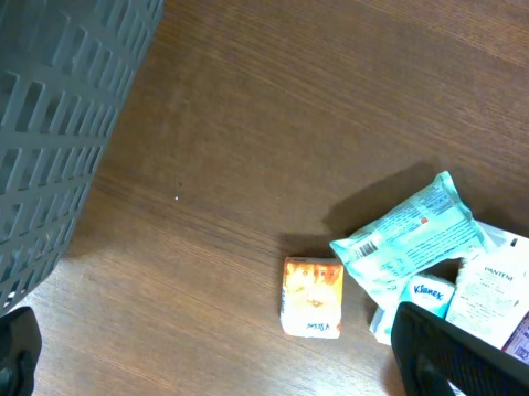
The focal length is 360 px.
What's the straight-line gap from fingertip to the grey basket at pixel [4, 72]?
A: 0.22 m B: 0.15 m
B
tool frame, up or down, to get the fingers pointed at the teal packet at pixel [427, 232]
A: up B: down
B
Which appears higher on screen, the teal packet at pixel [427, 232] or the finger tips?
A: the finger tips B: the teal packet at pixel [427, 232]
B
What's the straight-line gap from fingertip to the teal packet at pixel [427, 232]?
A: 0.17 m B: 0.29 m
B
